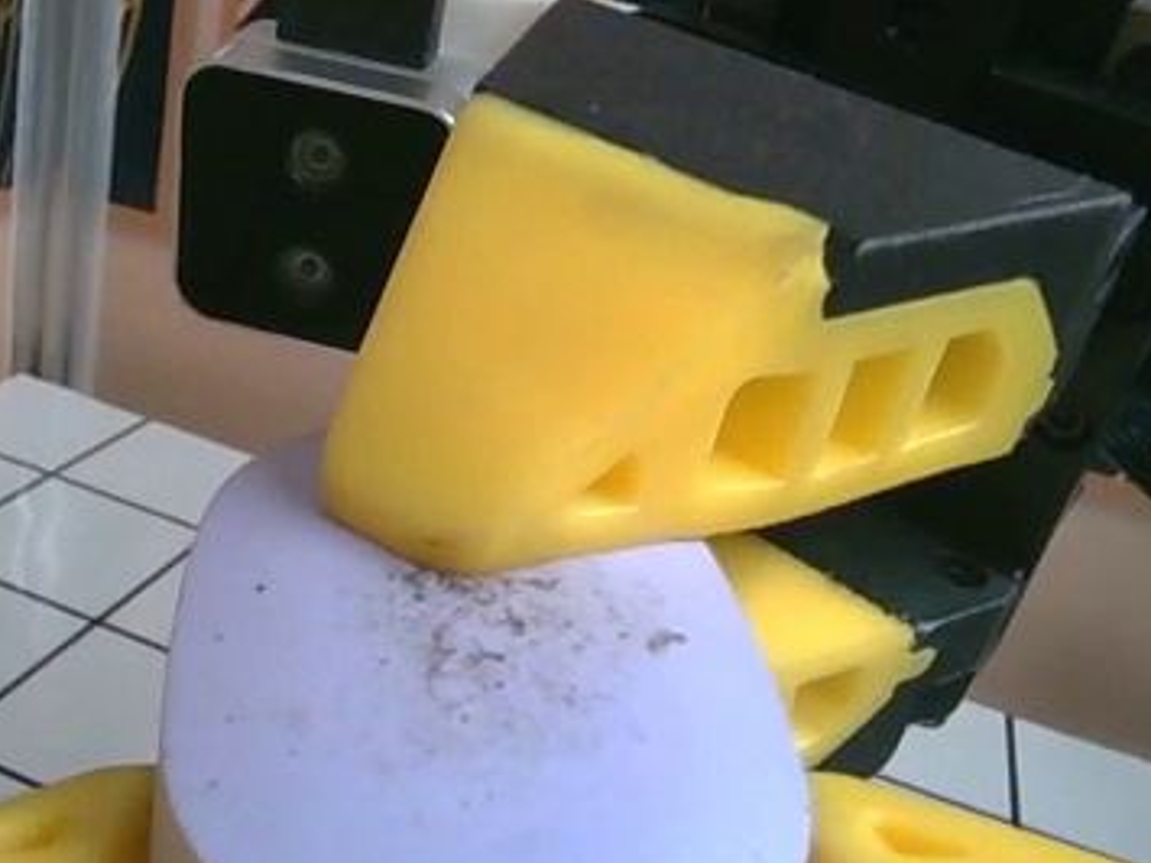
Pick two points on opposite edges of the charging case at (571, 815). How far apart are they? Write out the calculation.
Real size ≈ 3.7 cm
Opposite edges: (161, 778), (810, 837)
Size in the image = √((810 − 161)² + (837 − 778)²) = 652 px
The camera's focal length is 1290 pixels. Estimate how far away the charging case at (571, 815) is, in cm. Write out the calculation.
Depth = focal length × real size ÷ size in the image = 1290 × 3.7 ÷ 652 = 7.3 cm
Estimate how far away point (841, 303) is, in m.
0.092
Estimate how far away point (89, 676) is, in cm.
53.6
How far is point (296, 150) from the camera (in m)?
0.175
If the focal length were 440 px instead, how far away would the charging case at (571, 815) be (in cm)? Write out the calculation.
Depth = focal length × real size ÷ size in the image = 440 × 3.7 ÷ 652 = 2.5 cm
